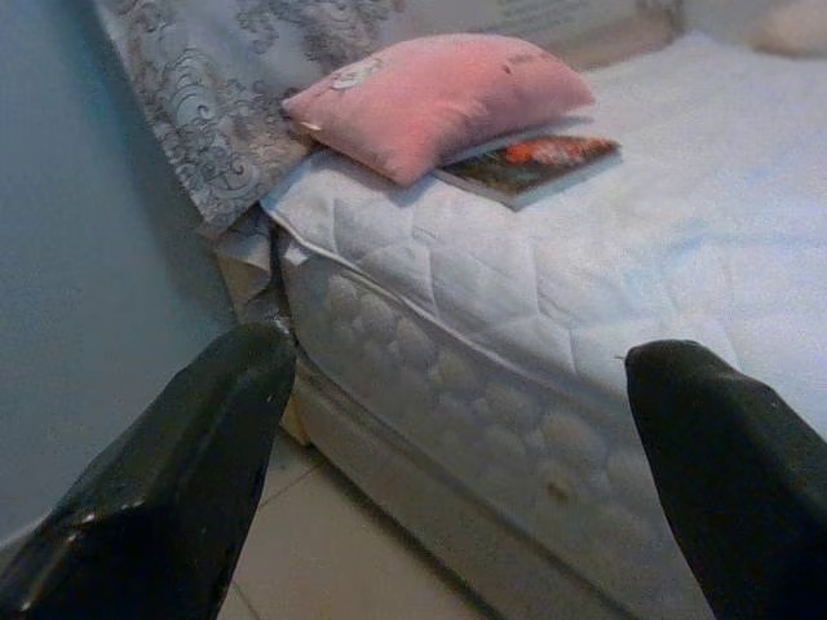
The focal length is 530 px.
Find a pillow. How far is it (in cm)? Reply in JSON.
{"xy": [434, 96], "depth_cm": 67.0}
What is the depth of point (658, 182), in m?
0.60
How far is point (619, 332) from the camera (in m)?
0.45
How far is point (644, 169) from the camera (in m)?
0.64
